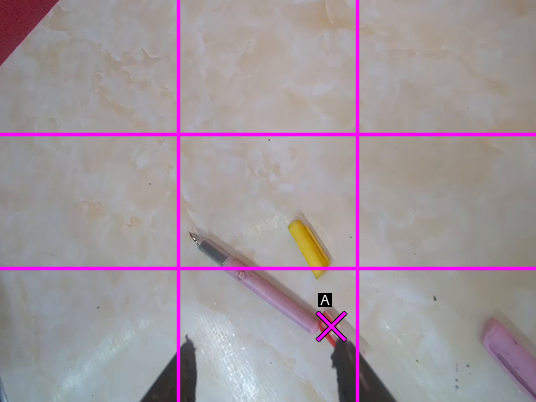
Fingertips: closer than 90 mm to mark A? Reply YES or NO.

NO

